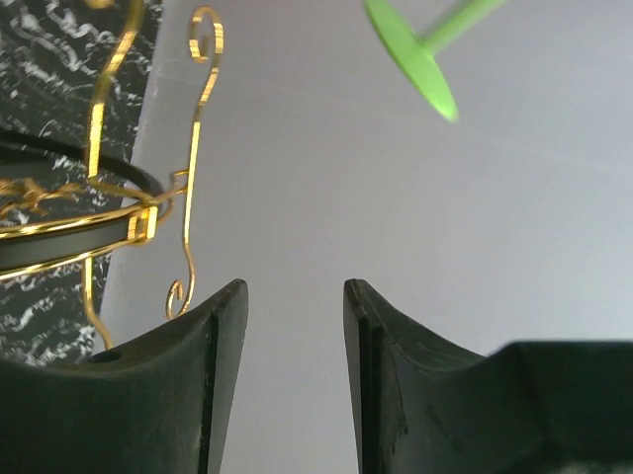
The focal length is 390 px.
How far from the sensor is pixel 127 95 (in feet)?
2.05

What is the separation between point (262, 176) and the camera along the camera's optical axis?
70.0 cm

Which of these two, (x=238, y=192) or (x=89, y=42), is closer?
(x=89, y=42)

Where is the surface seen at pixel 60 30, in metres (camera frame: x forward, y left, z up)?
(0.466, 0.310, 0.255)

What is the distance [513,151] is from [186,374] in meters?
0.72

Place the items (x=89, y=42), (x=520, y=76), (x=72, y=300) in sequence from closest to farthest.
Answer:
1. (x=89, y=42)
2. (x=72, y=300)
3. (x=520, y=76)

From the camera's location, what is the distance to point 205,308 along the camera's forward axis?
0.11m

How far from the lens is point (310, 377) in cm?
71.9

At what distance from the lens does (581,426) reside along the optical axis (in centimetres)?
3.0

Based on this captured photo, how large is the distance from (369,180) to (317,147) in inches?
4.27

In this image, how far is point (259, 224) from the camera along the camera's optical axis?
0.71m

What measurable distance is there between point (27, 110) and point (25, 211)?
4.85 inches

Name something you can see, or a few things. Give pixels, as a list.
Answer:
- rack wire (194, 127)

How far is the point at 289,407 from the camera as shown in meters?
0.72

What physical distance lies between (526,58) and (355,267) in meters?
0.46

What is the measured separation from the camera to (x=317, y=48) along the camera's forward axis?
682 mm

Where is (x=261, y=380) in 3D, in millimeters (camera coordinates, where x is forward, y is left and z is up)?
(723, 104, -261)
